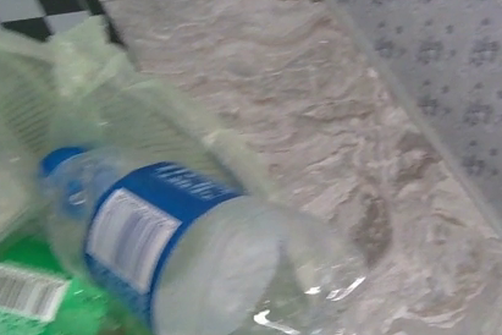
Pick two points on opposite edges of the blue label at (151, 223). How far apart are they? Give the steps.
True size ≈ 4.8 cm
Opposite edges: (108, 289), (188, 169)
Size in the image = √((188 − 108)² + (289 − 169)²) = 144 px
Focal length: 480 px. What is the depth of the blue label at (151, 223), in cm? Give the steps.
Depth = focal length × true size ÷ size in the image = 480 × 4.8 ÷ 144 = 16.0 cm
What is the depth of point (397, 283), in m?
0.549
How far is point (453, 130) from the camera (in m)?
0.730
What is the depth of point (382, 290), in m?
0.537
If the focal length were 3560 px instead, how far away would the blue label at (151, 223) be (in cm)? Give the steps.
Depth = focal length × true size ÷ size in the image = 3560 × 4.8 ÷ 144 = 118.7 cm
